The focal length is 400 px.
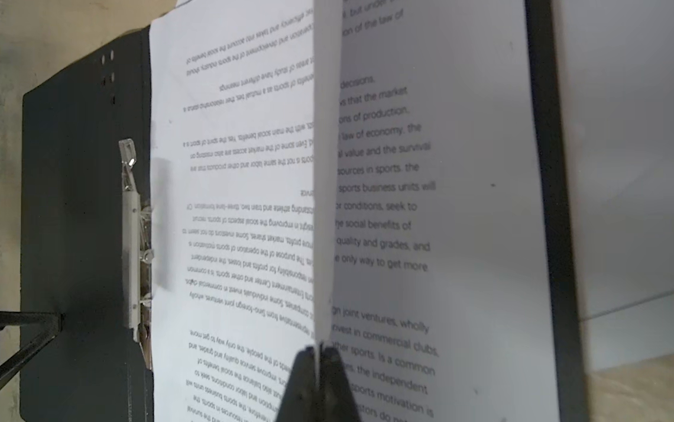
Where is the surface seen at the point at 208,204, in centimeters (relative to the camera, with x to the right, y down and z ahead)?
(-6.8, -0.4, 21.0)

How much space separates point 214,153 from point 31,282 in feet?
1.03

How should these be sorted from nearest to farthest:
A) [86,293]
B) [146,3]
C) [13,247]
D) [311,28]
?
[311,28] → [146,3] → [86,293] → [13,247]

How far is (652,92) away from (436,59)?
59 millimetres

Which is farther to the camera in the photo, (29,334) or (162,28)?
(29,334)

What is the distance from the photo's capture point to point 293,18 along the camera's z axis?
165mm

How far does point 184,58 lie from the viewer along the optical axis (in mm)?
213

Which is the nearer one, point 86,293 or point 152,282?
point 152,282

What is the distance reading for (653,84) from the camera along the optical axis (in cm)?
10.2

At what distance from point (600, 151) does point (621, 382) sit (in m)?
0.06

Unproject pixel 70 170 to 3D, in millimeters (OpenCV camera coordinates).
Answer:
(-223, -33, 322)

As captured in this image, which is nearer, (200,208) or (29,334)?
(200,208)

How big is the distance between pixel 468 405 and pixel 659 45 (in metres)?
0.11

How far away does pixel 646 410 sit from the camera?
0.11 m

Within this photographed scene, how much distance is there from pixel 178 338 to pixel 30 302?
26.1 centimetres

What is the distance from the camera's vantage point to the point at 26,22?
0.39 m

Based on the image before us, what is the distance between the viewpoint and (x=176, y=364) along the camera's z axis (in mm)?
237

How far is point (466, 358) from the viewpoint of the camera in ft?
0.45

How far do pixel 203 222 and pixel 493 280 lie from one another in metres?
0.15

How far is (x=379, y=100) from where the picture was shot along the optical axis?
14.6cm

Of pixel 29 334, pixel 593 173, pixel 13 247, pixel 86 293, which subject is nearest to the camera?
pixel 593 173

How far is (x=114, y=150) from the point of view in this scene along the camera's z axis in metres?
0.27

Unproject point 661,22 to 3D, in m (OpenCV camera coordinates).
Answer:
(0.082, -0.045, 0.099)
